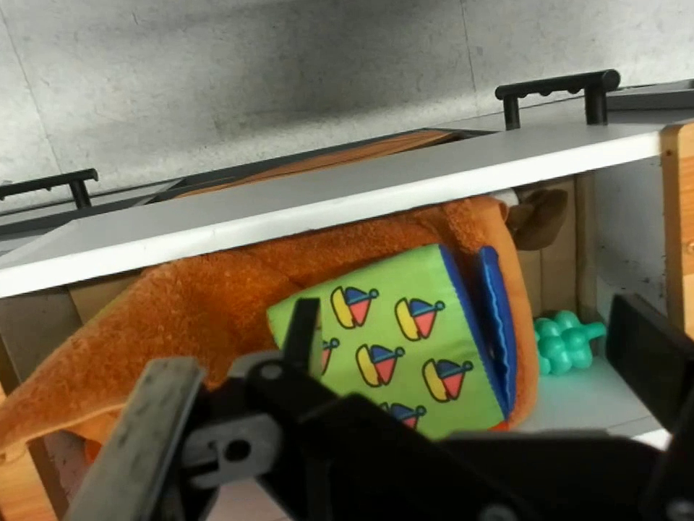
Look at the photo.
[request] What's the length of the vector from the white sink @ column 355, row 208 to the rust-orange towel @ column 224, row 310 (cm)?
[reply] 8.9 cm.
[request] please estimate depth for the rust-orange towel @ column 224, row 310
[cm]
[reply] 28.8 cm.
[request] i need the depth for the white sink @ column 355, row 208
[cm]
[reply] 28.3 cm.
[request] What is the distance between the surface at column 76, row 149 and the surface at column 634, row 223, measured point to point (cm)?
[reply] 76.9 cm.
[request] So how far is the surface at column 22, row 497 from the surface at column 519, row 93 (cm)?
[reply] 47.5 cm.
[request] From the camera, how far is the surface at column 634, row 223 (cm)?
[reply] 28.7 cm.
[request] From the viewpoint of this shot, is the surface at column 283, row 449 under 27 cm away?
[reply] Yes.
